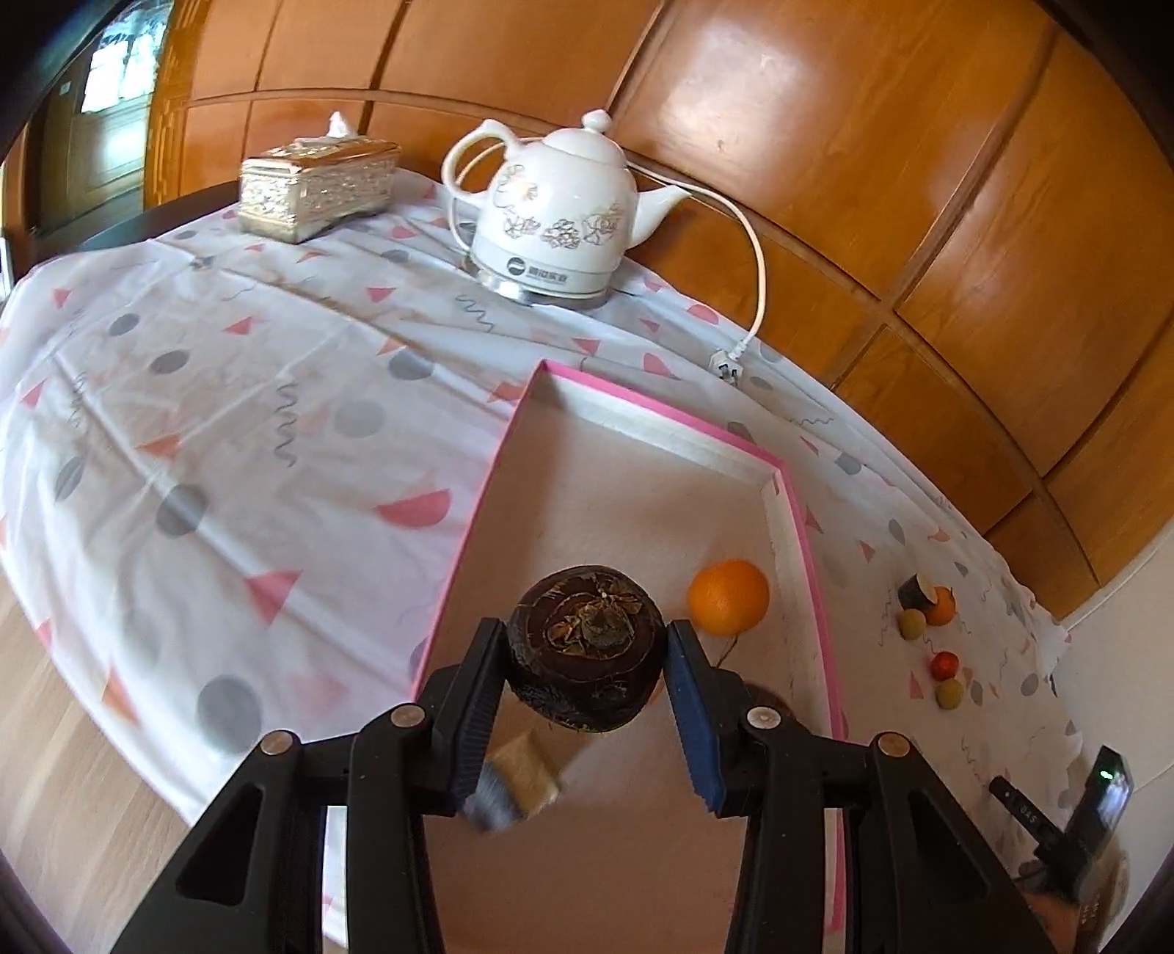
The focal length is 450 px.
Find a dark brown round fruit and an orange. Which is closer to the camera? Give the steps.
Dark brown round fruit: at (588, 646), depth ~ 10.5 cm
Orange: at (728, 596), depth ~ 19.7 cm
Comparison: 10.5 < 19.7
Answer: dark brown round fruit
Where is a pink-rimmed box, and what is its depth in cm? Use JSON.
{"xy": [800, 529], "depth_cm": 26.0}
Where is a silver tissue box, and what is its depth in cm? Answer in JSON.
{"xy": [316, 188], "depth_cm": 31.2}
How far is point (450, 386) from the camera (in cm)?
27.0
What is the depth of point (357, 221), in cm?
39.6
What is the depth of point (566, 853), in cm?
13.2
